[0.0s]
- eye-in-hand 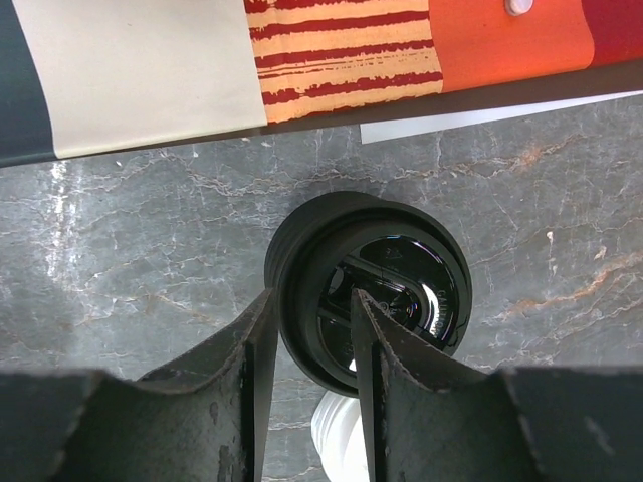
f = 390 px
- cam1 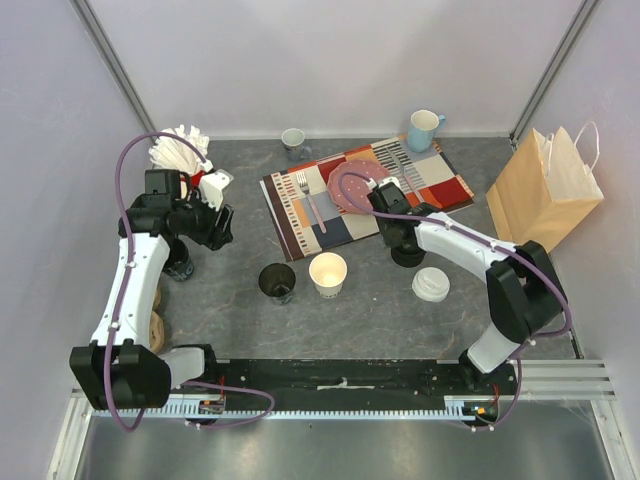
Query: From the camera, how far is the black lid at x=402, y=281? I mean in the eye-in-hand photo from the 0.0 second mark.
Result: 0.161 m
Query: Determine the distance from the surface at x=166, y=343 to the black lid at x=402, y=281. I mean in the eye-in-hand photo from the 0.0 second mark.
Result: 0.132 m
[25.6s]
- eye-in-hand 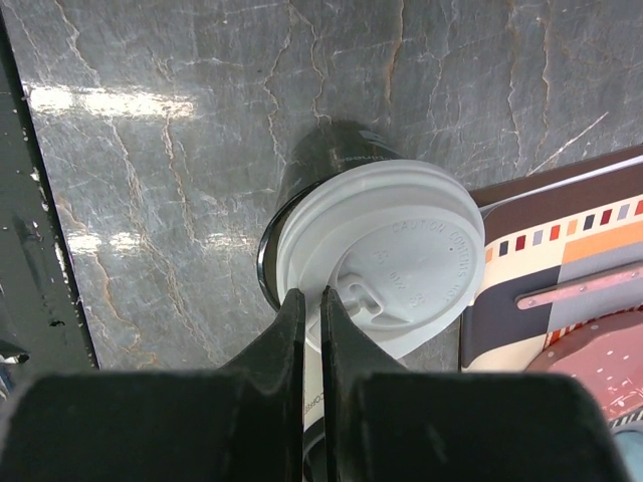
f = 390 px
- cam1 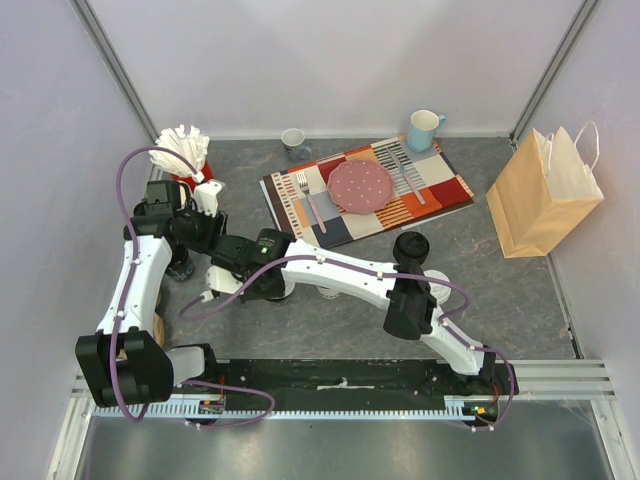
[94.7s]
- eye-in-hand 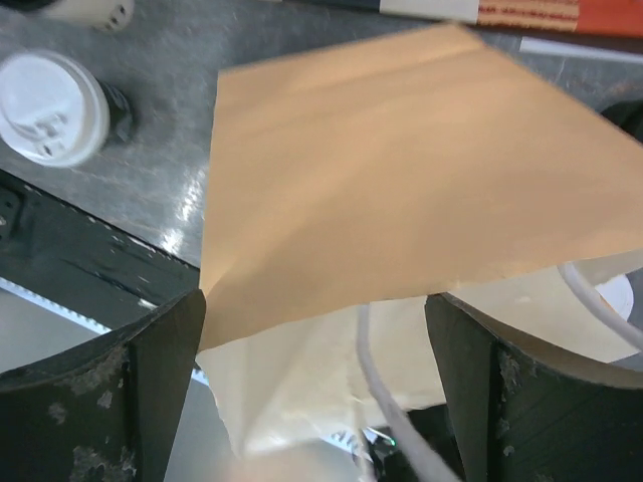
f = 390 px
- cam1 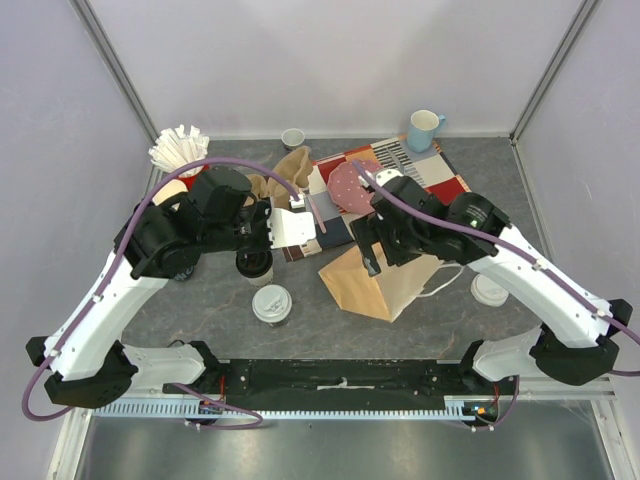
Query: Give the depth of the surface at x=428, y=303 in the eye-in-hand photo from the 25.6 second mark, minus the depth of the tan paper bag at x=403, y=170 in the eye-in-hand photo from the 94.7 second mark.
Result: -0.035 m
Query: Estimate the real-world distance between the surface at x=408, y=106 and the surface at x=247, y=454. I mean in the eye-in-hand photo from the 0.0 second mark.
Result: 0.184 m
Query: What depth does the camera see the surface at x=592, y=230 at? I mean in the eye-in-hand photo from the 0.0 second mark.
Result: 0.263 m
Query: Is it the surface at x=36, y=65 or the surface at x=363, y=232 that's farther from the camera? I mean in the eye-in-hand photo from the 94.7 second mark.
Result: the surface at x=36, y=65
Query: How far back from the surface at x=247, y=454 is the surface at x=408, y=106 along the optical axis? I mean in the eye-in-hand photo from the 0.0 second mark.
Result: 0.129 m
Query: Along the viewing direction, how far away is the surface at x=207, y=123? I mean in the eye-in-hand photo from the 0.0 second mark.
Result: 0.182 m
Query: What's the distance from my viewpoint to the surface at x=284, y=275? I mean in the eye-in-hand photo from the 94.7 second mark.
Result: 0.162 m
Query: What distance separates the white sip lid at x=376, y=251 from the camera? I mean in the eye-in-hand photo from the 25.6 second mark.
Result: 0.141 m
